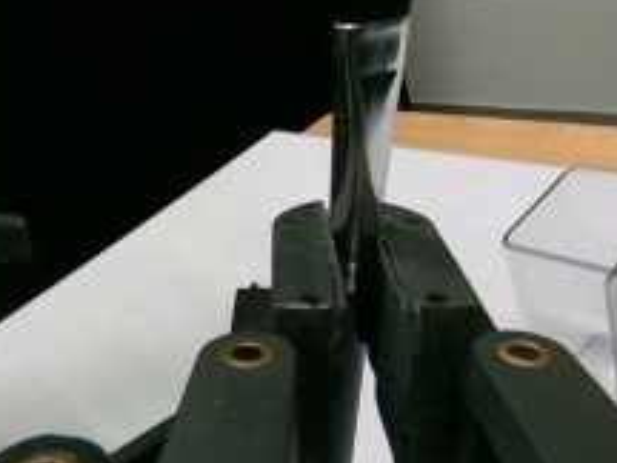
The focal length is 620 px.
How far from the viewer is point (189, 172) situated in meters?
1.516

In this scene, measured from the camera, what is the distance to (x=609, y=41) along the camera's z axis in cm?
144.6

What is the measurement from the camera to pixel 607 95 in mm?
1529

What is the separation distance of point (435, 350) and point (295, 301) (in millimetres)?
19

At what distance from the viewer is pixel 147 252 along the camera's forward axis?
0.570 m

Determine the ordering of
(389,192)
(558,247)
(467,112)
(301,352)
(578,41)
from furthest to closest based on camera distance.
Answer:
(467,112) → (578,41) → (389,192) → (558,247) → (301,352)

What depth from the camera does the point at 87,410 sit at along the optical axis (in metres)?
0.410

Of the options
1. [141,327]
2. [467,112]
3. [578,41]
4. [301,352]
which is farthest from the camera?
[467,112]

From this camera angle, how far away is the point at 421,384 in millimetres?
80

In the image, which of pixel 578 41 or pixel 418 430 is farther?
pixel 578 41

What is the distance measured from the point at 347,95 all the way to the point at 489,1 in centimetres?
166.8

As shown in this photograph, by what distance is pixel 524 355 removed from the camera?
0.073 m

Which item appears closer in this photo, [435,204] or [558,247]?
[558,247]

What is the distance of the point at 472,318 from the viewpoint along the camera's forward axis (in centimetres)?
7.8

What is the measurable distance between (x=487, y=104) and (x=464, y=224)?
4.756 feet

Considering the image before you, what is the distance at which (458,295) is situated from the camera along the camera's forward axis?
0.262 feet

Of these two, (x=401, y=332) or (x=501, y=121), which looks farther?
(x=501, y=121)

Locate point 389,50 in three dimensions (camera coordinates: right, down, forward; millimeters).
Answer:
(11, -24, 82)

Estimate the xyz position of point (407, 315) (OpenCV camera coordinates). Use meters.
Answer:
(0.012, 0.011, 0.079)

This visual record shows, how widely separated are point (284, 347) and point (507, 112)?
5.932 feet

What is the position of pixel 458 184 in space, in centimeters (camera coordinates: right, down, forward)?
(11.6, -3.7, 48.6)

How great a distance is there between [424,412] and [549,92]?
1708 millimetres
